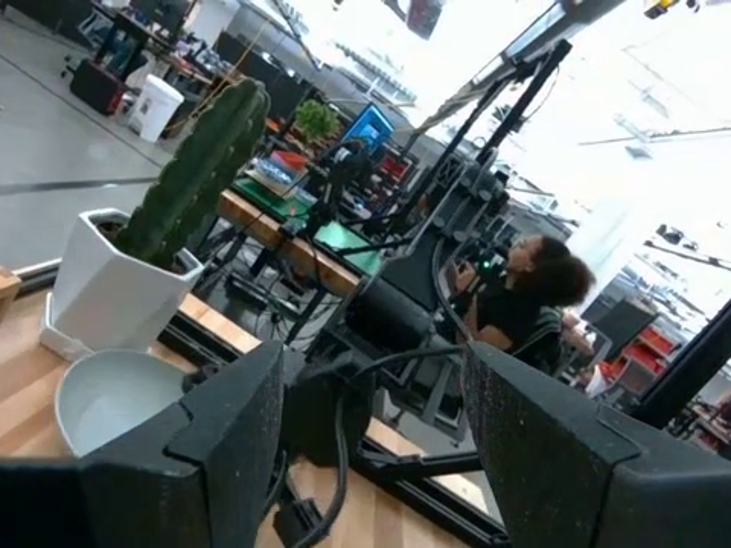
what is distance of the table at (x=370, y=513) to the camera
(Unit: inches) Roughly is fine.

approx. 24 inches

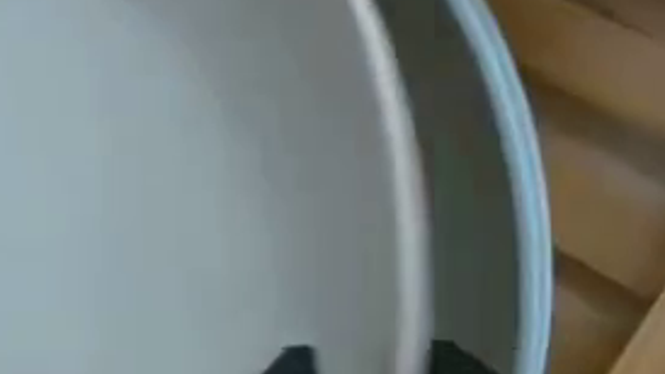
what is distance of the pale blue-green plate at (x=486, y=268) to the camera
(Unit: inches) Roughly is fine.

approx. 6 inches

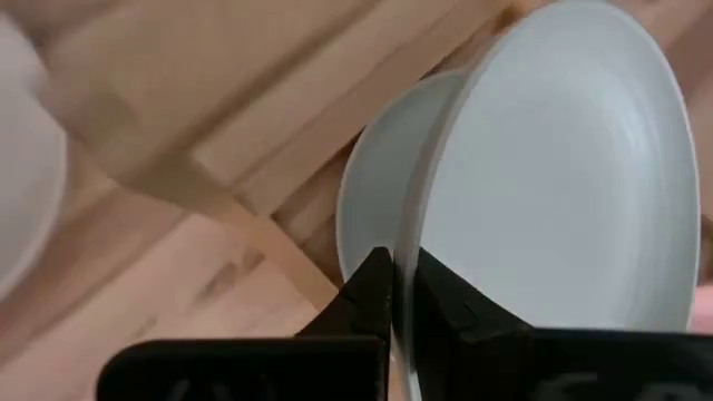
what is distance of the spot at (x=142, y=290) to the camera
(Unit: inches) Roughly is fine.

approx. 8 inches

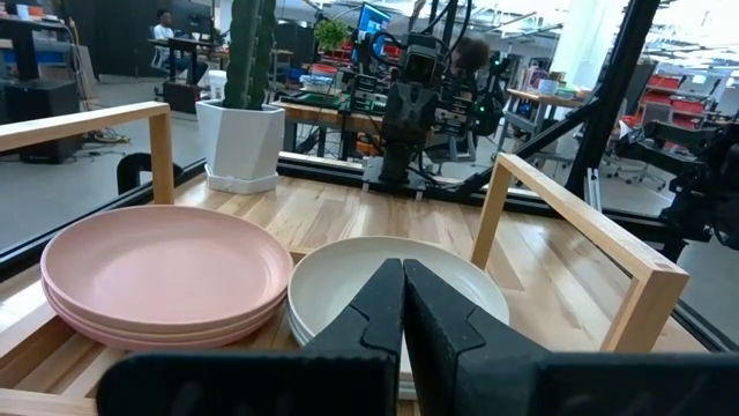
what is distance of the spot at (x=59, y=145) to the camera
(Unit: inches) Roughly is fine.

approx. 114 inches

